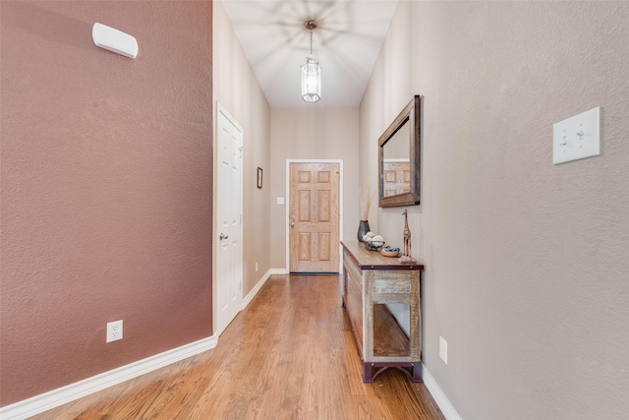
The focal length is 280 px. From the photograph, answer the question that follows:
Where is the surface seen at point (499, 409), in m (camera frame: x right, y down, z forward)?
(0.70, 0.75, 1.07)

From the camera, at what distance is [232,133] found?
284cm

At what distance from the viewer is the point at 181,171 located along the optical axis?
210cm

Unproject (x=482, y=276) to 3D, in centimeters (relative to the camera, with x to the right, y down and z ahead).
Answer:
(70, 28, 119)

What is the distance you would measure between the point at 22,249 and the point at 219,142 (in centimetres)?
144

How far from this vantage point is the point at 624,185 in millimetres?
646

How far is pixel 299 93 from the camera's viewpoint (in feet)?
14.2

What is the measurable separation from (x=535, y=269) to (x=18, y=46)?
101 inches

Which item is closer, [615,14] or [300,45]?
[615,14]

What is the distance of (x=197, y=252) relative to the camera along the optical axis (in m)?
2.17

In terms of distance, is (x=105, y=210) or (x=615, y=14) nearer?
(x=615, y=14)

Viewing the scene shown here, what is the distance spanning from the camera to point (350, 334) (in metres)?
2.48

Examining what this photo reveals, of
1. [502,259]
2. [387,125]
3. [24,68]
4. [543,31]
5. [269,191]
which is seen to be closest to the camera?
[543,31]

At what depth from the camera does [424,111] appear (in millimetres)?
1841

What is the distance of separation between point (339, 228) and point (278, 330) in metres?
2.52

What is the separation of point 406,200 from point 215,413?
1756 millimetres

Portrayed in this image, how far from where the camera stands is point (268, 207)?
15.6 ft

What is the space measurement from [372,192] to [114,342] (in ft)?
9.38

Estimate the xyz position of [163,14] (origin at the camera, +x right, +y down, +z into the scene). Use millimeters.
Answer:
(-1061, -1375, 2004)

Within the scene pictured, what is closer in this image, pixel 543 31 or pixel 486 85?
pixel 543 31

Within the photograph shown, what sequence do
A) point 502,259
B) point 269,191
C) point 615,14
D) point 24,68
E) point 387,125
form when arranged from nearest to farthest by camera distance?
point 615,14 → point 502,259 → point 24,68 → point 387,125 → point 269,191

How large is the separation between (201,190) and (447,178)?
68.3 inches

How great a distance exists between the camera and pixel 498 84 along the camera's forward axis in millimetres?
1085
